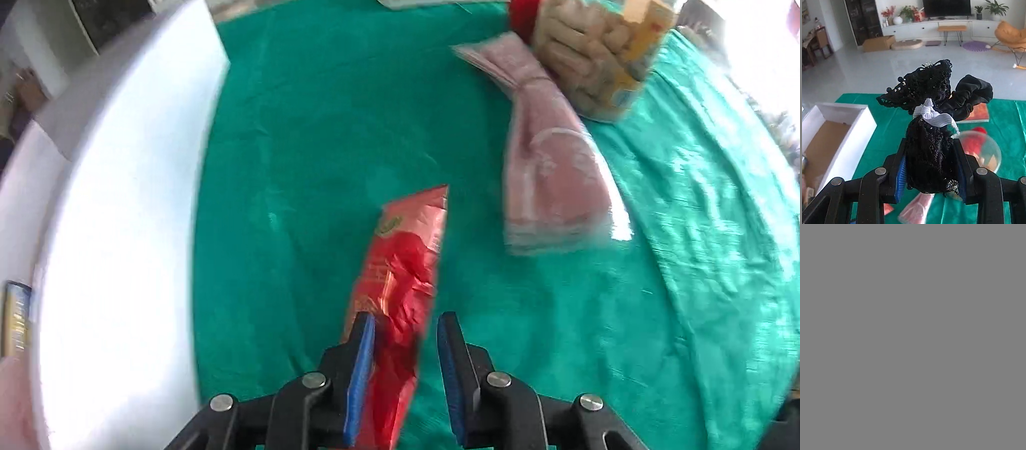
How far does the camera sit from the point at (x=885, y=196) (m)?
Estimated at 0.07 meters.
Is the point at (x=911, y=181) at less than 0.24 meters from the camera?
Yes.
Between the point at (x=894, y=49) and the point at (x=848, y=82), which is nearer the lens?
The point at (x=848, y=82) is closer to the camera.
